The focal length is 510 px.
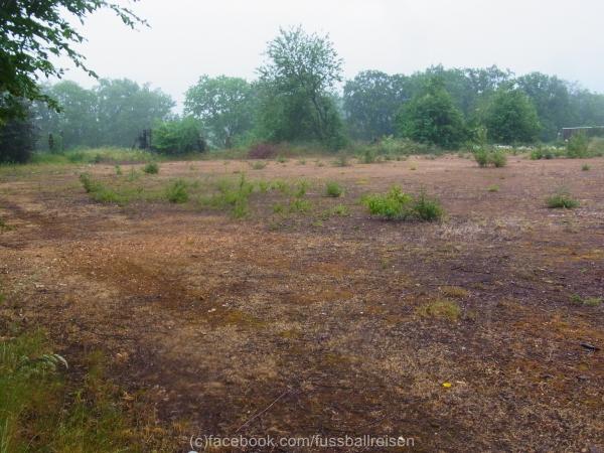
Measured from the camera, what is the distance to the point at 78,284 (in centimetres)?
474

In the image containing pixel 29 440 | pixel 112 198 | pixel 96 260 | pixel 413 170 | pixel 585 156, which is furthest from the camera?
pixel 585 156

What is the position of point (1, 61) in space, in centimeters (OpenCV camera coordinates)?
(-237, -130, 401)

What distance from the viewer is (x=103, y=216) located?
8734 millimetres

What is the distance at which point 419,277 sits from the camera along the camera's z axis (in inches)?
188

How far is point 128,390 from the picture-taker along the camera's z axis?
2893 millimetres

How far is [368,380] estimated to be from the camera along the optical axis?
2.93 meters

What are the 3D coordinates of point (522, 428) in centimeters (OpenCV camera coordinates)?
(106, 97, 244)

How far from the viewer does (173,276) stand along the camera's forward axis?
16.5 feet

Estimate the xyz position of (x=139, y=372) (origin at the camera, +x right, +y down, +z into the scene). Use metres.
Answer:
(-0.99, 0.89, 3.09)

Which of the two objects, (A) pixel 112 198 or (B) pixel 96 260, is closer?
(B) pixel 96 260

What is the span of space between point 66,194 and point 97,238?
5.89 m

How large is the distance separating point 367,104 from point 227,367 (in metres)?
64.1

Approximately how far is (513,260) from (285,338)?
2890 mm

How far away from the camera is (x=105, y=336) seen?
359 centimetres

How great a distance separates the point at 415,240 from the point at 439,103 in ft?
104

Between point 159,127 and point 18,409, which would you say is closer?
point 18,409

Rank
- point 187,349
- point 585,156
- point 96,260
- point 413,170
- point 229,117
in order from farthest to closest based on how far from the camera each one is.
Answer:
1. point 229,117
2. point 585,156
3. point 413,170
4. point 96,260
5. point 187,349

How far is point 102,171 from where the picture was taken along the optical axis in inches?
807

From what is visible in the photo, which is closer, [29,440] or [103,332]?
[29,440]

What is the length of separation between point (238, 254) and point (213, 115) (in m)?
62.8

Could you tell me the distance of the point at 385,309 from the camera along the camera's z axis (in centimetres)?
399

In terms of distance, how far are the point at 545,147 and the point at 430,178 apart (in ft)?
56.6
